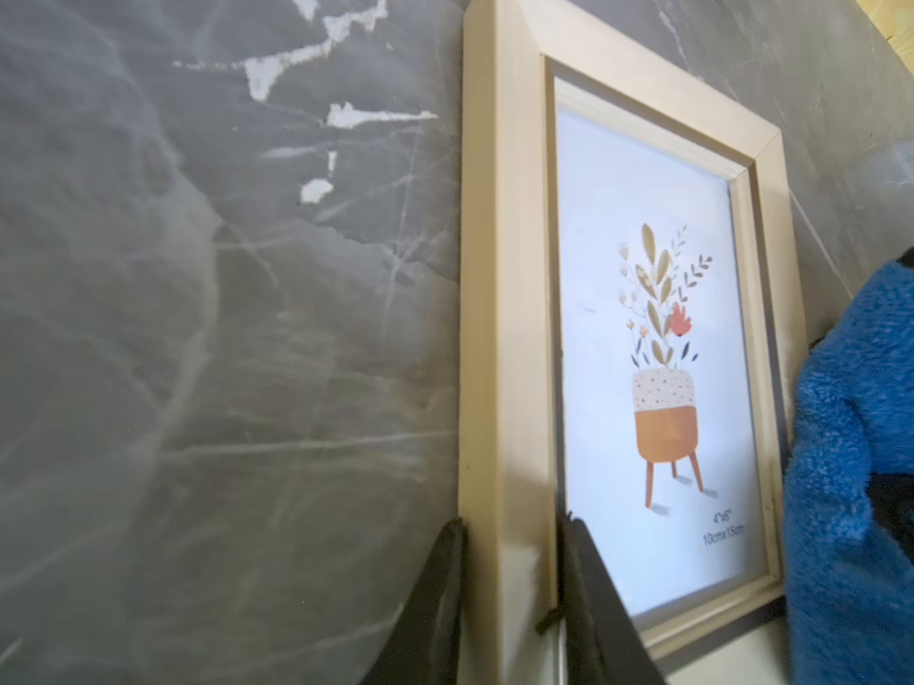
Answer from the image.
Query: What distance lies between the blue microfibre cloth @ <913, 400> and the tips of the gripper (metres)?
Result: 0.132 m
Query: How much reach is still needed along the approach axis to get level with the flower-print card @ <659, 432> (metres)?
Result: 0.032 m
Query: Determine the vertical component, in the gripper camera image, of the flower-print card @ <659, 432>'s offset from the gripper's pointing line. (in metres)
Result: 0.005 m up
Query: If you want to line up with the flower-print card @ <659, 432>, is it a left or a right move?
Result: right
